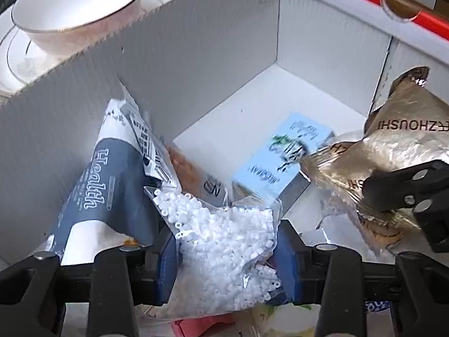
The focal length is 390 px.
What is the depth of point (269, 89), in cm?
32.4
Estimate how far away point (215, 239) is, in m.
0.14
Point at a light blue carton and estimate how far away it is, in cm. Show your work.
Position in the image: (270, 174)
Endpoints: (262, 146), (307, 184)
Apparent span = √((307 − 262)² + (184 − 146)²) = 59 px
Actual span ≈ 3.8 cm
Depth = focal length × actual span ÷ apparent span = 390 × 3.8 ÷ 59 = 25.1 cm
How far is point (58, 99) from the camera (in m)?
0.20
